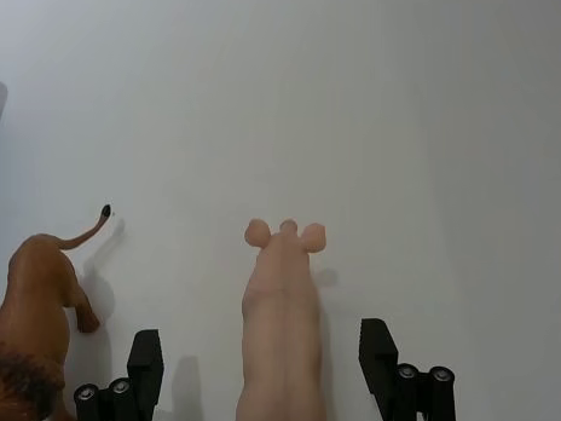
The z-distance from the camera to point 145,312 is 0.210 metres.
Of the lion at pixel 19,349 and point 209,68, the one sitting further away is point 209,68.
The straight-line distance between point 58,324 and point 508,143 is 0.235 metres.
